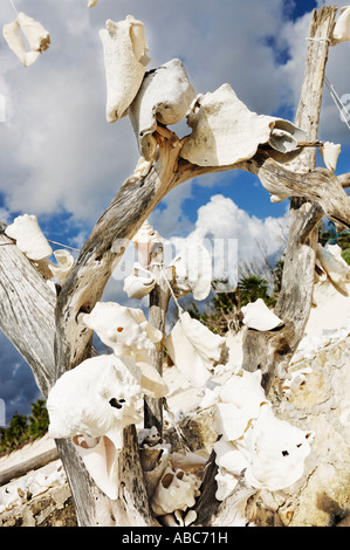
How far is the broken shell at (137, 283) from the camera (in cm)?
208.4
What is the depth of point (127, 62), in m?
1.28
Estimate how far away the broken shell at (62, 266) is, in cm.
158.8
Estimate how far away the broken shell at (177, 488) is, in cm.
145.5
